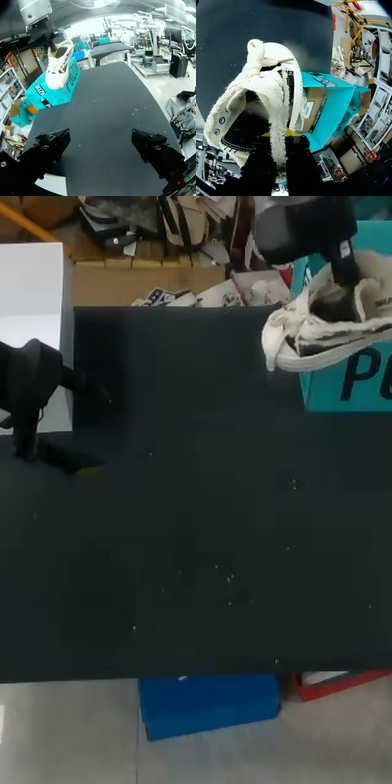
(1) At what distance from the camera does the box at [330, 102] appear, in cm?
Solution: 40 centimetres.
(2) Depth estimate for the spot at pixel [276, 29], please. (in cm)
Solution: That's 23 centimetres.
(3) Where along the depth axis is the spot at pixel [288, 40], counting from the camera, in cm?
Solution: Its depth is about 27 centimetres.
